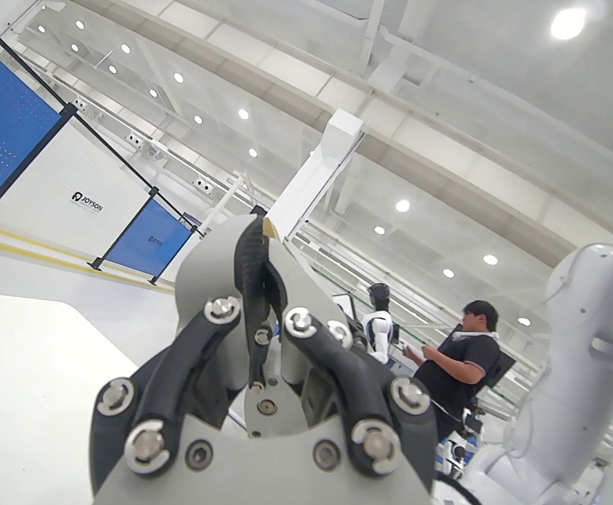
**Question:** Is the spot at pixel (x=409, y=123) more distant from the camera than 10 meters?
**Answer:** No

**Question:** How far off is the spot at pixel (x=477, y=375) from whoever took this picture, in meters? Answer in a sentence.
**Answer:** The spot at pixel (x=477, y=375) lies at roughly 1.613 meters from the camera.

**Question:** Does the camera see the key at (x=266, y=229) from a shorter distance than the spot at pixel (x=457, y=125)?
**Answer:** Yes

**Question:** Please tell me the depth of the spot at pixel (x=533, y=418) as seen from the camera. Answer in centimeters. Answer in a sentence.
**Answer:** The distance from the camera to the spot at pixel (x=533, y=418) is 43.5 centimeters.

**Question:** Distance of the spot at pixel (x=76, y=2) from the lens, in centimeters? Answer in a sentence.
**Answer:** The distance between the lens and the spot at pixel (x=76, y=2) is 546.7 centimeters.

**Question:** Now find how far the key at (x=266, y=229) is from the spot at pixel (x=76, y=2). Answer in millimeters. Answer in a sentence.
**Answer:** A straight line from the spot at pixel (x=76, y=2) to the key at (x=266, y=229) would be 9050 millimeters long.

